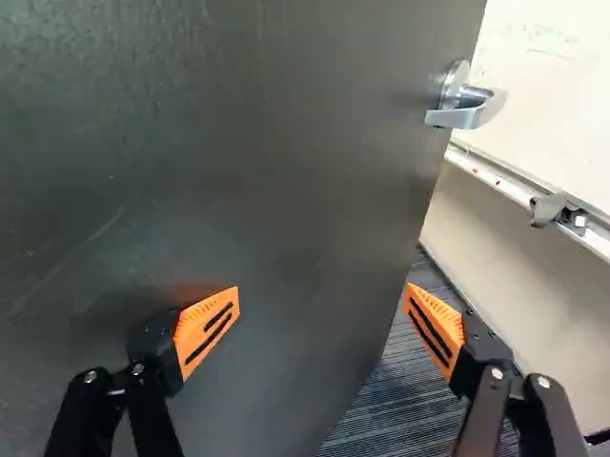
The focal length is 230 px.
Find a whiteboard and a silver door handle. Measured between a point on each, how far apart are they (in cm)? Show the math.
Whiteboard: pixel (543, 49), depth ≈ 61.1 cm
Silver door handle: pixel (471, 113), depth ≈ 25.1 cm
Difference in the image plane ≈ 62.4 cm
Depth difference = 61.1 - 25.1 = 36.0 cm
Straight-line distance = √(difference in the image plane² + depth difference²) = √(62.4² + 36.0²) = 72.0 cm
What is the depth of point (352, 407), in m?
0.852
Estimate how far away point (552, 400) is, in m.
0.088
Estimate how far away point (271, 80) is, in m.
0.136
